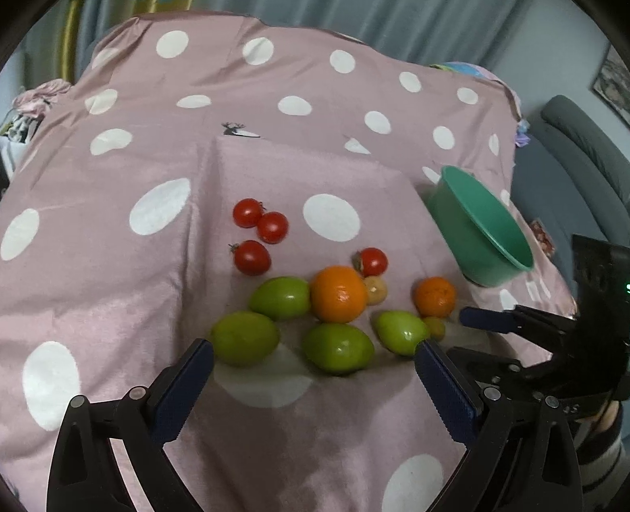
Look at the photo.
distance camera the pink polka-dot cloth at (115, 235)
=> The range from the camera to the pink polka-dot cloth at (115, 235) is 6.7 inches.
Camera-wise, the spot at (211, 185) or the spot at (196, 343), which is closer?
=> Of the spot at (211, 185) and the spot at (196, 343), the camera is closer to the spot at (196, 343).
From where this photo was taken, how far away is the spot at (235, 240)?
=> The spot at (235, 240) has a depth from the camera of 8.4 inches.
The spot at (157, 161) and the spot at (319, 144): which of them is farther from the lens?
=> Of the spot at (157, 161) and the spot at (319, 144), the more remote from the camera is the spot at (319, 144).
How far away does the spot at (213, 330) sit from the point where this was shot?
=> The distance between the camera and the spot at (213, 330) comes out to 5.5 inches.
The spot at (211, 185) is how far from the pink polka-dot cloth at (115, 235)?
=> The spot at (211, 185) lies at a distance from the pink polka-dot cloth at (115, 235) of about 4.1 inches.
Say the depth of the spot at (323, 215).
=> The z-distance from the camera to the spot at (323, 215) is 10.8 inches.
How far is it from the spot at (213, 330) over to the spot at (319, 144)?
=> Straight-line distance, the spot at (213, 330) to the spot at (319, 144): 13.2 inches.
